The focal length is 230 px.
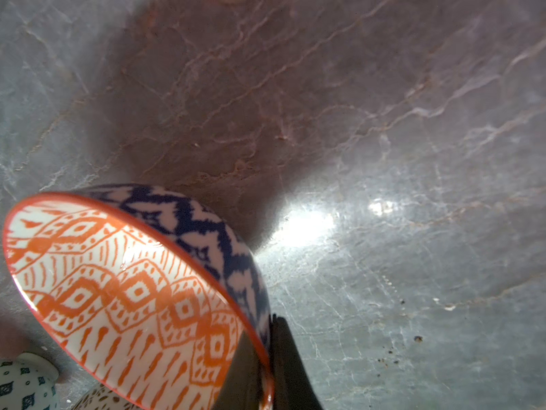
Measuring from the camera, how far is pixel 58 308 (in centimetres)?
11.1

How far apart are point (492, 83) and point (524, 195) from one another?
54 mm

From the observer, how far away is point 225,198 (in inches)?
5.21

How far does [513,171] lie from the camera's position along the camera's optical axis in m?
0.109

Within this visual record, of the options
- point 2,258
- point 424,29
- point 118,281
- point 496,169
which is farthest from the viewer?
point 2,258

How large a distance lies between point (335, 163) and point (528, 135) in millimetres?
79

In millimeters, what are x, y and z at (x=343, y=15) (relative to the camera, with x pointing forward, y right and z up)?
(89, 27, 69)

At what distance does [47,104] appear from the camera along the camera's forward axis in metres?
0.119

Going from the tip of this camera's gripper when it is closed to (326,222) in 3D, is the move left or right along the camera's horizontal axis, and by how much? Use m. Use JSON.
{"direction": "right", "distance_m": 0.033}

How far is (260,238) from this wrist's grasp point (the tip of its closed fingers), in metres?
0.055

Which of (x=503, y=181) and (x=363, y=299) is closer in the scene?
(x=503, y=181)

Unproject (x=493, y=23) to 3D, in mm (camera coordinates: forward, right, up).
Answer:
(86, 80, 62)

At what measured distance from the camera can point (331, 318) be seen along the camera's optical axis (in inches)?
6.55

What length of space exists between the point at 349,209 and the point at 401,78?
0.198 ft

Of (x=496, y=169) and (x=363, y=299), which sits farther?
(x=363, y=299)

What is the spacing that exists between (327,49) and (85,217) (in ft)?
0.412

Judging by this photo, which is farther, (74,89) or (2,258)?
(2,258)

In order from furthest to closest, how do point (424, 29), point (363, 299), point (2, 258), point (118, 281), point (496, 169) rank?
point (2, 258) → point (363, 299) → point (118, 281) → point (496, 169) → point (424, 29)

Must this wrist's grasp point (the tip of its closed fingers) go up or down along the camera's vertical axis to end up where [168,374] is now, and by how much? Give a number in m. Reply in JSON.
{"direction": "down", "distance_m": 0.039}

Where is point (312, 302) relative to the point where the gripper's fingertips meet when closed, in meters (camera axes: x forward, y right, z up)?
(0.066, 0.031, -0.014)

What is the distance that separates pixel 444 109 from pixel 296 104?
0.206 feet

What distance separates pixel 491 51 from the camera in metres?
0.090

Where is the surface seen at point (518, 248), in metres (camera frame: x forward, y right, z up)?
(0.125, 0.127, -0.021)

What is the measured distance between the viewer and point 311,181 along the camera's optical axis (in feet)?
0.399

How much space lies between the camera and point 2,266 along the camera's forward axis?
0.189m

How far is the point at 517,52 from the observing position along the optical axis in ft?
0.293

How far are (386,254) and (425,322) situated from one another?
60 millimetres
